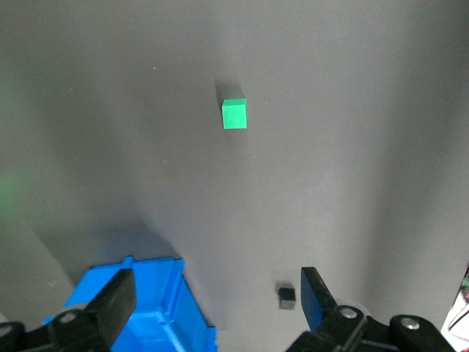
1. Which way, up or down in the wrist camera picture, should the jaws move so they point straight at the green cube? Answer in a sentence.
Going by the hand-eye camera, the hand must shift toward the green cube up.
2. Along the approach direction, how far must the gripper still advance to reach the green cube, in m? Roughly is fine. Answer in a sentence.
Measured along the approach axis, the fingertips are short of the green cube by 0.27 m.
